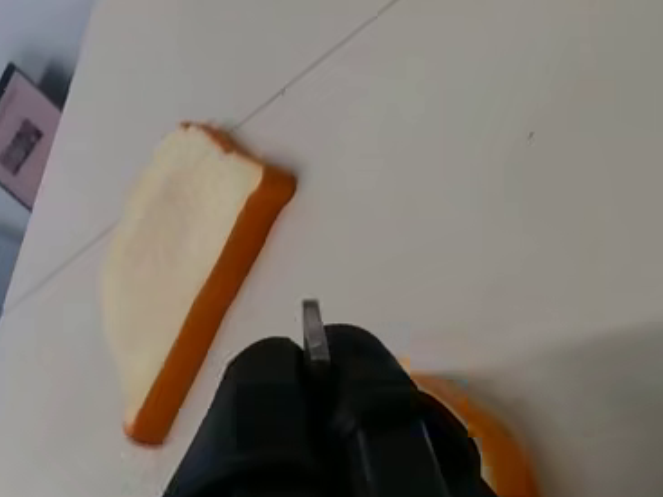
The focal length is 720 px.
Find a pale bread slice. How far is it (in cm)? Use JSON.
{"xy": [203, 210], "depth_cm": 26.3}
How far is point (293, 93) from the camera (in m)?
0.261
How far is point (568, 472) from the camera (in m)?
0.114
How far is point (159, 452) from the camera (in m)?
0.262
